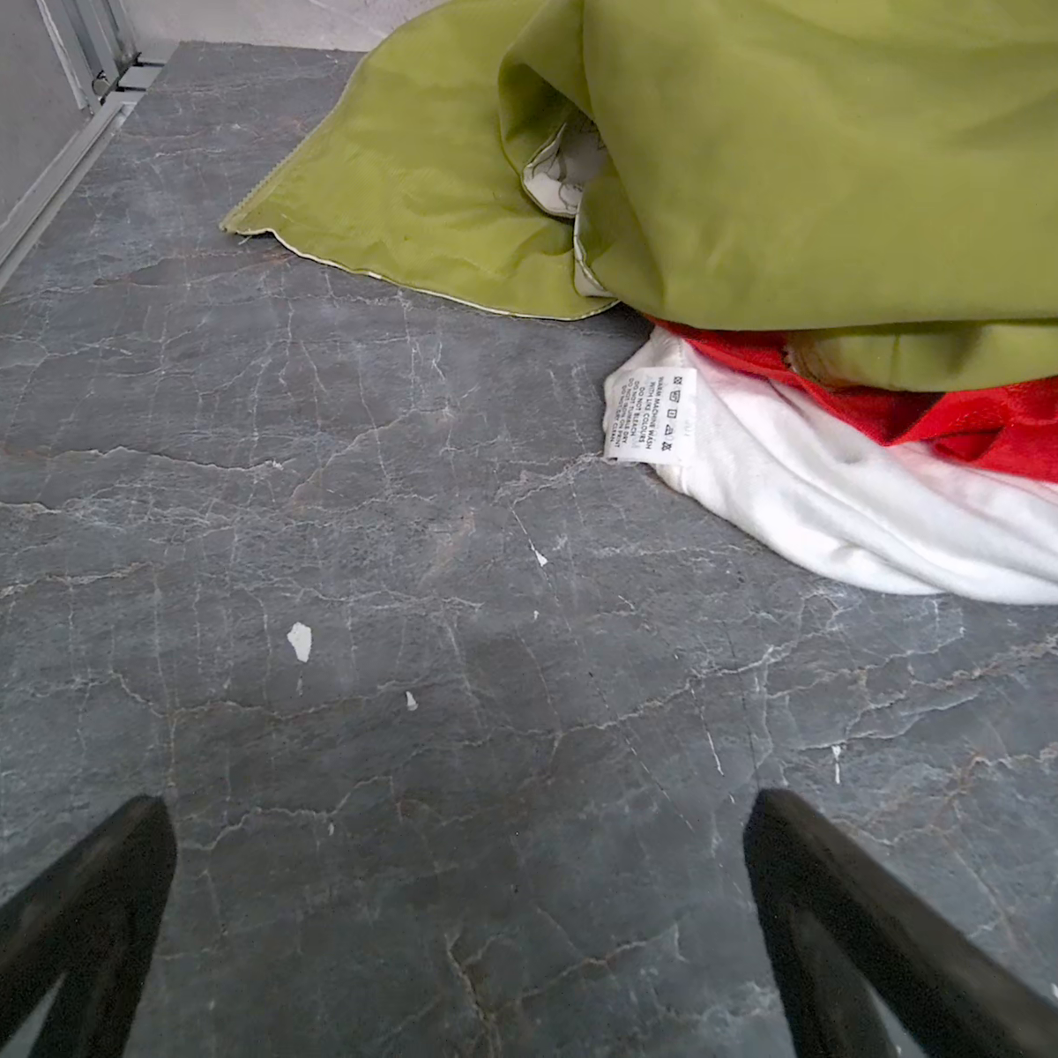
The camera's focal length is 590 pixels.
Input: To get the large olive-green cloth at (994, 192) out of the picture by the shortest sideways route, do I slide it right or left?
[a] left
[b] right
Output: [b] right
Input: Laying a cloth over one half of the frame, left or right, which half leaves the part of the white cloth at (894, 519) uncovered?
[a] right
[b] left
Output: [b] left
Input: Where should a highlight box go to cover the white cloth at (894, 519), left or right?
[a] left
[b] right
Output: [b] right
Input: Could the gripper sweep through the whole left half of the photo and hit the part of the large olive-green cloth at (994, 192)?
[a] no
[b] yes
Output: [a] no
